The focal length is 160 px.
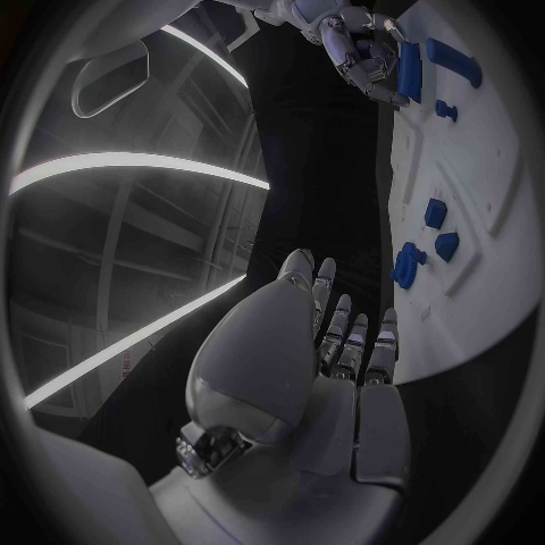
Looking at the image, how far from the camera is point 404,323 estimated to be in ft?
0.530

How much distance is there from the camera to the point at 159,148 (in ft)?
5.130

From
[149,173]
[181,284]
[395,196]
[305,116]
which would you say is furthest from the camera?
[181,284]

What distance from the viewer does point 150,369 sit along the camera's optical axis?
2.448 feet

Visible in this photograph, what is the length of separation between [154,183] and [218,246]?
118.1cm

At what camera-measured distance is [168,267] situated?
195.1cm

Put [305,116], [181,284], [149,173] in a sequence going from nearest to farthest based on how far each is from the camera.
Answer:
[305,116]
[149,173]
[181,284]

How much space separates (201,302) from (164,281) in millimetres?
1040

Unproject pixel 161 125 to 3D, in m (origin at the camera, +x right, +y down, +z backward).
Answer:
(-1.609, -1.684, -1.471)

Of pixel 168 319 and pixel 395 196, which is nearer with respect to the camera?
pixel 395 196

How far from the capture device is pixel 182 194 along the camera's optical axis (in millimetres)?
1938

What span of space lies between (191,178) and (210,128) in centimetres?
82.9

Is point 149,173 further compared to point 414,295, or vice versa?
point 149,173

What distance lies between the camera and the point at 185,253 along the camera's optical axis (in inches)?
82.76

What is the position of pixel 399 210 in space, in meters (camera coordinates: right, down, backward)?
(0.232, -0.094, -0.227)

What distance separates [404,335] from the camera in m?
0.154

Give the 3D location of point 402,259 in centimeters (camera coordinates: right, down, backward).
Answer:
(16.9, -1.5, -16.6)

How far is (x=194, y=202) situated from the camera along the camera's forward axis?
2109mm

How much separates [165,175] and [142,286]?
1.324 metres

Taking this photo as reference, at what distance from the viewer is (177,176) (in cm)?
181.8

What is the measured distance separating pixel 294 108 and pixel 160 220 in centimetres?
181.6

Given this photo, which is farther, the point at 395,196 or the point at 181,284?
the point at 181,284

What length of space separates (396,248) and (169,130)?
275.2 cm
